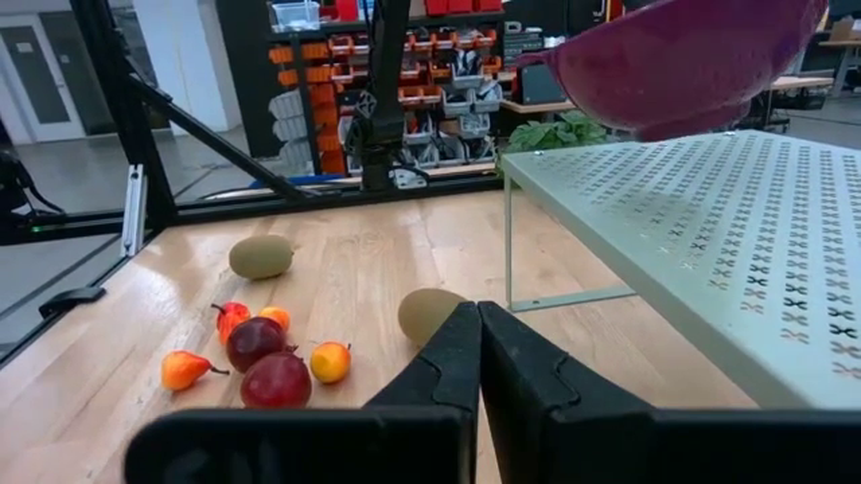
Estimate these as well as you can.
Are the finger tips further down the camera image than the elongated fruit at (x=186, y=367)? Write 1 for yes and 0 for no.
0
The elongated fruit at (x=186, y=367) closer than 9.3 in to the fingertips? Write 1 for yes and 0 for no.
0
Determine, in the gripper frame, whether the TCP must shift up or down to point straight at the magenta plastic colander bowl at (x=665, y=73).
up
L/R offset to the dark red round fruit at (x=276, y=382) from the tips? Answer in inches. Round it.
5 in to the left
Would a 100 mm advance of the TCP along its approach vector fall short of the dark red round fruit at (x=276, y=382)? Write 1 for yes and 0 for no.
1
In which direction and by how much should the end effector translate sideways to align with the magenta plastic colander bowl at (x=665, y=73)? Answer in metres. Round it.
0.10 m to the right
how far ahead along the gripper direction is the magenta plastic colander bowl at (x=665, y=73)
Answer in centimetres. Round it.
13 cm
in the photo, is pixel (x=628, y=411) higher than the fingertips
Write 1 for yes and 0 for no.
0
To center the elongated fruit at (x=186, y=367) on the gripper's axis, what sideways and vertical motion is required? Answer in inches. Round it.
8 in to the left and 6 in down
